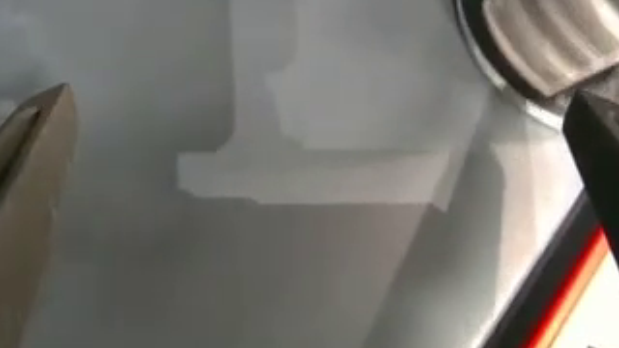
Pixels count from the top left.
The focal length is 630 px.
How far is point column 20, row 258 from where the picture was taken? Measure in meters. Roughly 0.097 m from the viewpoint.
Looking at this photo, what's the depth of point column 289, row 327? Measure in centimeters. 13.9 cm from the camera.
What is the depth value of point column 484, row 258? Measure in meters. 0.147 m from the camera.
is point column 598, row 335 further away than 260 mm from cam No
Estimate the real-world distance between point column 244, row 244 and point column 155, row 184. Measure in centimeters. Close to 2.4 cm.
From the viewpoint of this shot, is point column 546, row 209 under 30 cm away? Yes
